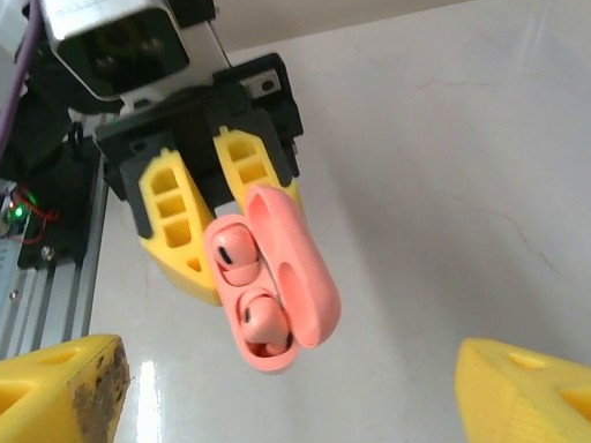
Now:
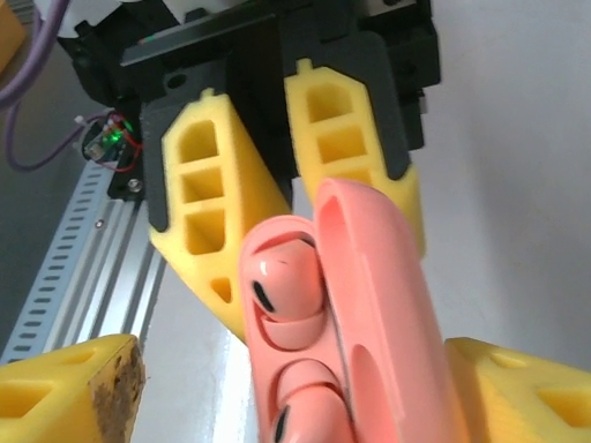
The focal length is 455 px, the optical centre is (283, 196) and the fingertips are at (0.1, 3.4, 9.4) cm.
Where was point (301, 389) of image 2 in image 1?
[253, 299]
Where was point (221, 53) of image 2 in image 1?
[166, 127]
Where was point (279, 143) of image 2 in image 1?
[204, 183]
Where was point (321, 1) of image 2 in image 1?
[228, 92]
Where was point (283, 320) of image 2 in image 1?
[238, 267]
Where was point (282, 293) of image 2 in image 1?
[235, 250]
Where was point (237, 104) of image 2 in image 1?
[183, 156]
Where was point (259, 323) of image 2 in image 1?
[222, 275]
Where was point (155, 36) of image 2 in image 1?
[117, 120]
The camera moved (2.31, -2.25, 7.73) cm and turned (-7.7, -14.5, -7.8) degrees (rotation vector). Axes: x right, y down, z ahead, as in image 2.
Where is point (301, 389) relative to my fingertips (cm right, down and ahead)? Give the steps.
Same point in image 1: (253, 299)
Lens distortion: small
Without the rotation = (253, 299) rotated by (7.7, 14.5, 7.8) degrees = (359, 240)
Parallax in y = 240 - 389 = -149 px
Pixels from centre = 240 - 196 = 44 px
Depth = (focal length * move down - pixels from centre * move ahead) / parallax = (455 * (-2.25) - 44 * 7.73) / (-149) = (-1023.75 - 340.12) / (-149) = -1363.87 / (-149) = 9.2 cm
Right of the camera = (x - centre x) * depth / focal length = (301 - 283) * 9.2 / 455 = 0.4 cm
Down from the camera = (y - centre y) * depth / focal length = (389 - 196) * 9.2 / 455 = 3.9 cm
Offset = (right, down, depth) - fingertips = (0.4, 3.9, 9.2) - (0.1, 3.4, 9.4) = (0.3, 0.5, -0.2) cm
Between the fingers? yes
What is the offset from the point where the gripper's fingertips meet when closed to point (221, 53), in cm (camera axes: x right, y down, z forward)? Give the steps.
Same point in image 1: (166, 127)
Lens distortion: small
Without the rotation = (166, 127) rotated by (7.7, 14.5, 7.8) degrees = (296, 58)
Parallax in x = 296 - 221 = 75 px
Pixels from centre = 296 - 283 = 13 px
Depth = (focal length * move right - pixels from centre * move ahead) / parallax = (455 * 2.31 - 13 * 7.73) / 75 = (1051.05 - 100.49) / 75 = 950.56 / 75 = 12.7 cm
Right of the camera = (x - centre x) * depth / focal length = (221 - 283) * 12.7 / 455 = -1.7 cm
Down from the camera = (y - centre y) * depth / focal length = (53 - 196) * 12.7 / 455 = -4.0 cm
Offset = (right, down, depth) - fingertips = (-1.7, -4.0, 12.7) - (0.1, 3.4, 9.4) = (-1.8, -7.4, 3.3) cm
Between the fingers? no
